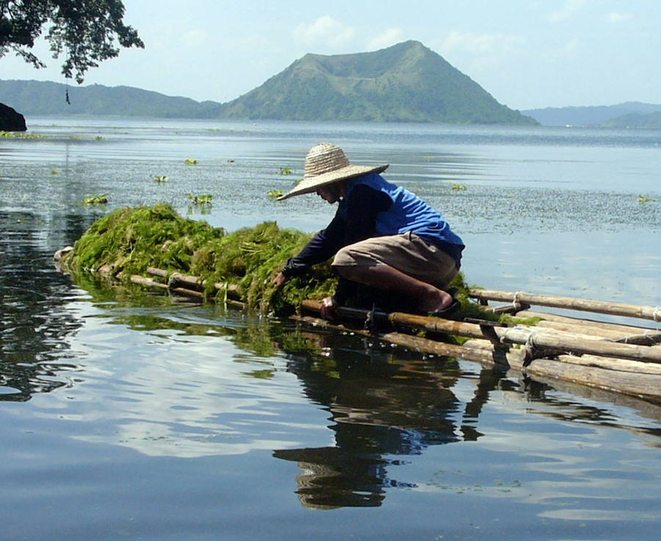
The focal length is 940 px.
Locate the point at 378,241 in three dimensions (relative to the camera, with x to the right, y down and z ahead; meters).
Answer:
(0.38, -0.22, 7.35)

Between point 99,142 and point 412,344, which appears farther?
point 99,142

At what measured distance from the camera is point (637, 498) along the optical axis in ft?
14.0

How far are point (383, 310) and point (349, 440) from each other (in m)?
2.84

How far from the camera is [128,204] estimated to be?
2038cm

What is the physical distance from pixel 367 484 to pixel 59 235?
1189 cm

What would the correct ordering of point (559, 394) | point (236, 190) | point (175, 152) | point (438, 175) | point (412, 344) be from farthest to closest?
1. point (175, 152)
2. point (438, 175)
3. point (236, 190)
4. point (412, 344)
5. point (559, 394)

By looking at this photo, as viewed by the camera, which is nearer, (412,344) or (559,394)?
(559,394)

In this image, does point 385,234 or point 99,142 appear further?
point 99,142

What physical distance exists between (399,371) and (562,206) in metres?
15.5

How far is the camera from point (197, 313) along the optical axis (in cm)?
910

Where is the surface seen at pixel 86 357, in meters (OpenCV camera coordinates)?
(-1.78, 0.64, 6.86)

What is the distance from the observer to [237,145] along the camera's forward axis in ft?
207

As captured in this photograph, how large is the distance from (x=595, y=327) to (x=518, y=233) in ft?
28.6

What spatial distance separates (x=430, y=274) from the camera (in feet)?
24.5

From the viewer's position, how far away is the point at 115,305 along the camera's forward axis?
9.37 metres

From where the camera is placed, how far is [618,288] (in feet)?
36.4

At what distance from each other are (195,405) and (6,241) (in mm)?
9426

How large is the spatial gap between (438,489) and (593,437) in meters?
1.31

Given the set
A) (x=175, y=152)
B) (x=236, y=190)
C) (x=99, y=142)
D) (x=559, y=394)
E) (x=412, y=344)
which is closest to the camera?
(x=559, y=394)

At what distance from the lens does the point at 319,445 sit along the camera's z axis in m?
4.96

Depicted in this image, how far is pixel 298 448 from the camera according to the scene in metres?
4.91

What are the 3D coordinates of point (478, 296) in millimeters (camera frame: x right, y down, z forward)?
(1385, 241, 8805)
